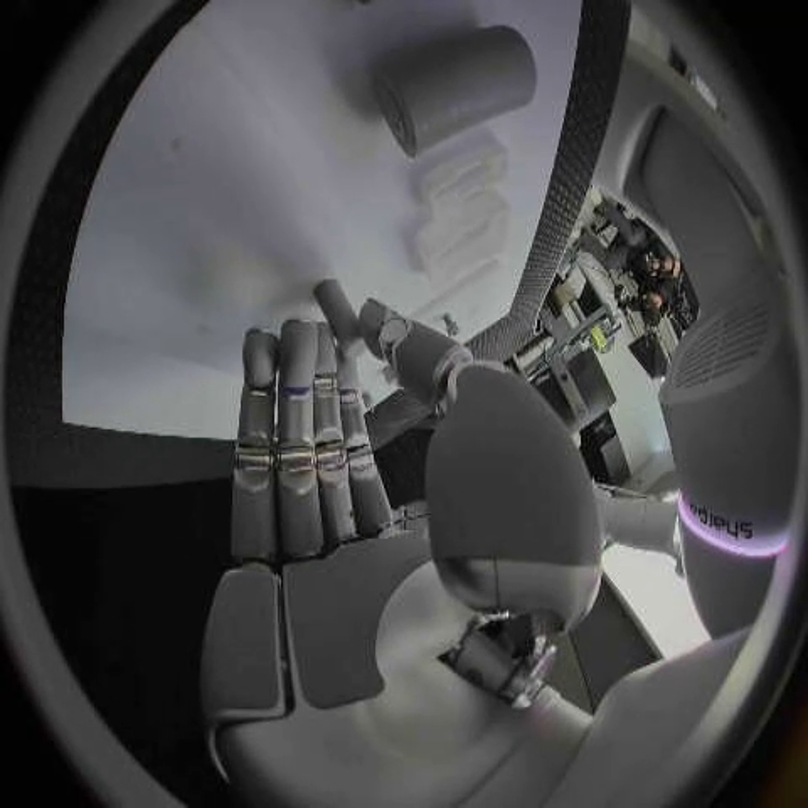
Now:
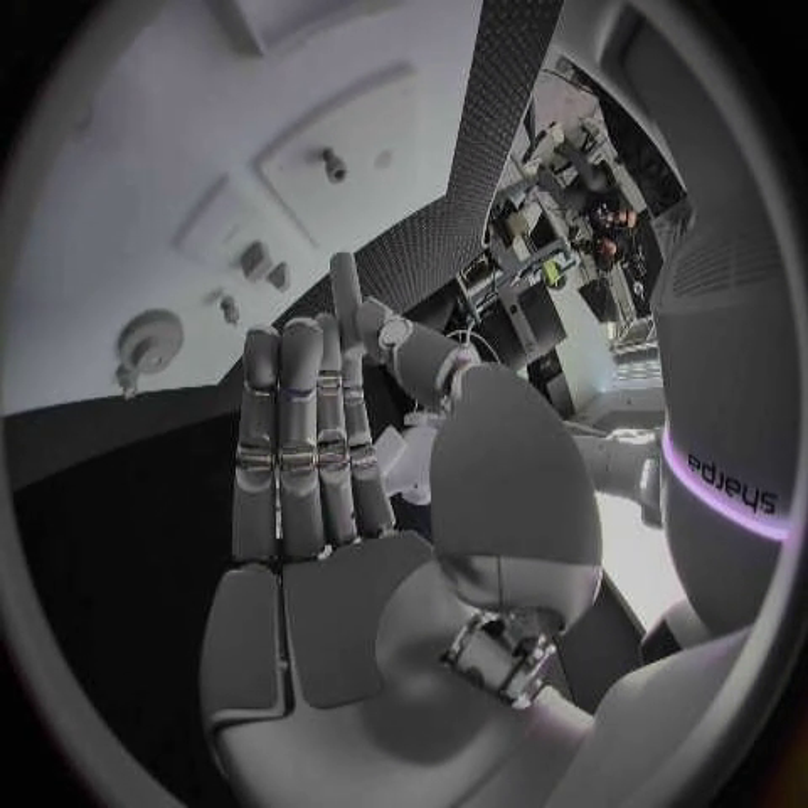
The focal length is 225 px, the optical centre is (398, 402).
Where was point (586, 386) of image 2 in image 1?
[641, 447]
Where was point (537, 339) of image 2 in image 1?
[588, 404]
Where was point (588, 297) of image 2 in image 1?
[638, 353]
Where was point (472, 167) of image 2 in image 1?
[527, 289]
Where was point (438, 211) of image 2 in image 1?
[502, 320]
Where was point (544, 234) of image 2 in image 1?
[590, 302]
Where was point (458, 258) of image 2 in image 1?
[515, 344]
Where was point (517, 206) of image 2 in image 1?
[563, 277]
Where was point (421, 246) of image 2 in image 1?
[488, 343]
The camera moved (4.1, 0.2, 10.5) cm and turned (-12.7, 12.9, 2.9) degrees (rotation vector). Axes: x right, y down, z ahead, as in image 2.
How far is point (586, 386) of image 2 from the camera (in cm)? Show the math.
Same point in image 1: (641, 447)
Lens distortion: too large to triangulate
Depth by eye ≈ 271.2 cm
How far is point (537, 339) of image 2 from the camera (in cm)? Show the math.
Same point in image 1: (588, 404)
Lens distortion: too large to triangulate
Depth by eye ≈ 109.4 cm
